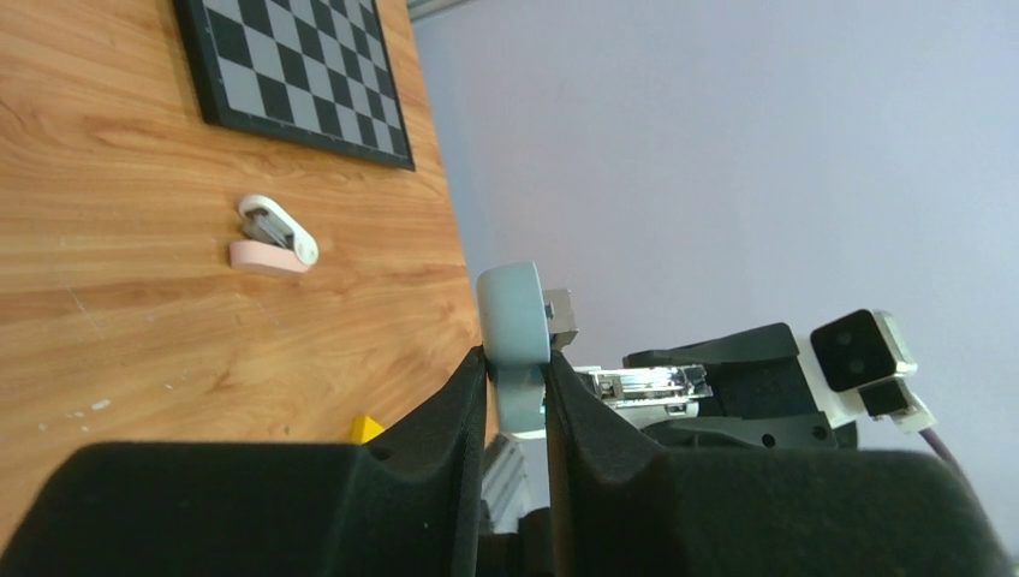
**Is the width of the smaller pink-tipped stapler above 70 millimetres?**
no

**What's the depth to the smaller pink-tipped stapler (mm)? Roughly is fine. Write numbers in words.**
three hundred seventy-four millimetres

